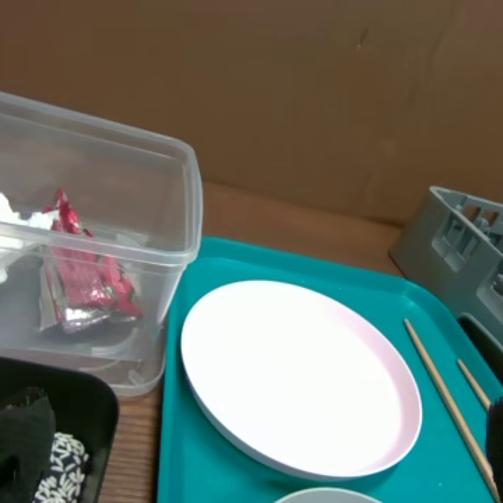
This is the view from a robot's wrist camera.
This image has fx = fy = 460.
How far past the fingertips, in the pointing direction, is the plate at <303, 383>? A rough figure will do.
Roughly 0.20 m.
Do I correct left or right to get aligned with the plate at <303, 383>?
Right.
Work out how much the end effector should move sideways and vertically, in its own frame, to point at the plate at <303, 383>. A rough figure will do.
Right by 0.02 m, down by 0.17 m.
